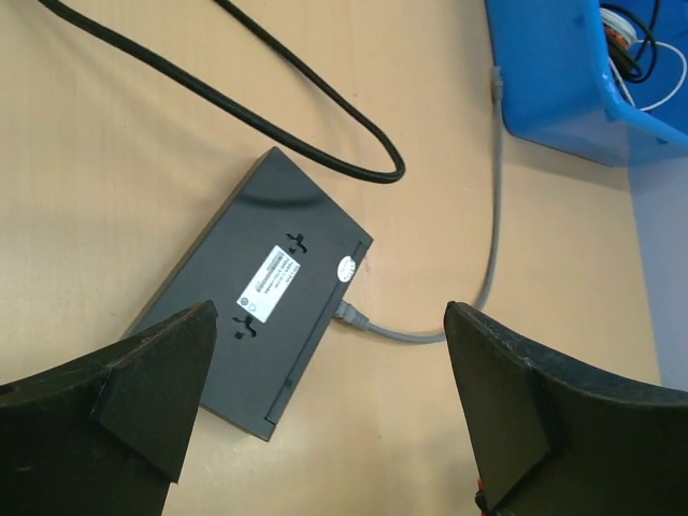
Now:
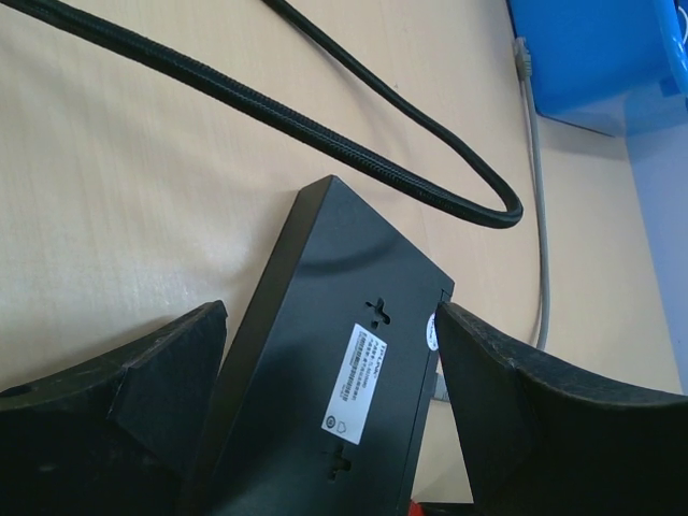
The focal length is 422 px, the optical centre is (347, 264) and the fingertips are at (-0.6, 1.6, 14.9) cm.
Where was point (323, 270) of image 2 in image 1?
[253, 203]
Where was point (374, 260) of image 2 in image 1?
[299, 208]
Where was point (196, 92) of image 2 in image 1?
[181, 85]
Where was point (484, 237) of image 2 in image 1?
[426, 222]
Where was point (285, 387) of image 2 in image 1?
[213, 269]
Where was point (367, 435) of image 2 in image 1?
[272, 319]
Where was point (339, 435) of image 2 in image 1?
[249, 312]
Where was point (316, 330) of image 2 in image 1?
[242, 241]
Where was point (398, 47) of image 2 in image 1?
[363, 68]
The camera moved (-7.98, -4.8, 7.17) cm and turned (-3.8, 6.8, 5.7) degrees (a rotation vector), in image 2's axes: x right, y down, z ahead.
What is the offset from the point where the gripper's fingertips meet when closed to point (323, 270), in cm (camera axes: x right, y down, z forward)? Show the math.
Match in image 1: (253, 203)
Lens distortion: small
Corrected for the turn = (253, 203) rotated by (3.8, -6.8, -5.7) degrees = (190, 184)
Shift in x = 190 − 323 = -133 px
Pixels from centre = 190 − 347 = -157 px
Depth = (focal length × move right − pixels from centre × move ahead) / shift = (422 × (-7.98) − (-157) × 7.17) / (-133) = (-3367.56 − (-1125.69)) / (-133) = -2241.87 / (-133) = 16.9 cm
Right of the camera = (x − centre x) × depth / focal length = (323 − 347) × 16.9 / 422 = -1.0 cm
Down from the camera = (y − centre y) × depth / focal length = (270 − 264) × 16.9 / 422 = 0.2 cm
From the fingertips = (right, down, depth) − fingertips = (-1.0, 0.2, 16.9) − (-0.6, 1.6, 14.9) = (-0.4, -1.4, 2.0) cm
Between the fingers? no
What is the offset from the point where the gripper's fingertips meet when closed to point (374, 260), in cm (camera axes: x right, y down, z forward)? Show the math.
Match in image 1: (299, 208)
Lens distortion: small
Corrected for the turn = (299, 208) rotated by (3.8, -6.8, -5.7) degrees = (240, 185)
Shift in x = 240 − 374 = -134 px
Pixels from centre = 240 − 347 = -107 px
Depth = (focal length × move right − pixels from centre × move ahead) / shift = (422 × (-7.98) − (-107) × 7.17) / (-134) = (-3367.56 − (-767.19)) / (-134) = -2600.37 / (-134) = 19.4 cm
Right of the camera = (x − centre x) × depth / focal length = (374 − 347) × 19.4 / 422 = 1.2 cm
Down from the camera = (y − centre y) × depth / focal length = (260 − 264) × 19.4 / 422 = -0.2 cm
From the fingertips = (right, down, depth) − fingertips = (1.2, -0.2, 19.4) − (-0.6, 1.6, 14.9) = (1.8, -1.8, 4.5) cm
Between the fingers? no
